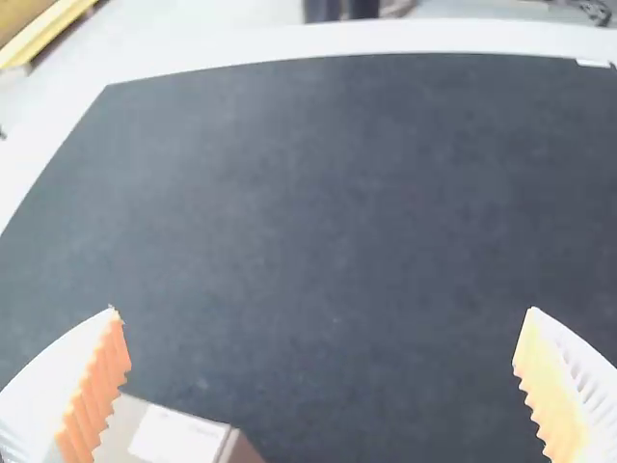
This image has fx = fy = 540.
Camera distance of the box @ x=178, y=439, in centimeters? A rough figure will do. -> Its depth is about 34 cm.
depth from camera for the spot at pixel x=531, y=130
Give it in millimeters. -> It's 653 mm away.
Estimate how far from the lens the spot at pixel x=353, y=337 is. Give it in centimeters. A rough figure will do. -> Maybe 50 cm.
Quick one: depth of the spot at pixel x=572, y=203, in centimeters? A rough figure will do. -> 56 cm.
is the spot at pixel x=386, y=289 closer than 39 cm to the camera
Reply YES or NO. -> NO
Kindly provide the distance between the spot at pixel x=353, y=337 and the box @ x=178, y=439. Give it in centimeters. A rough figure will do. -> Roughly 21 cm in a straight line.
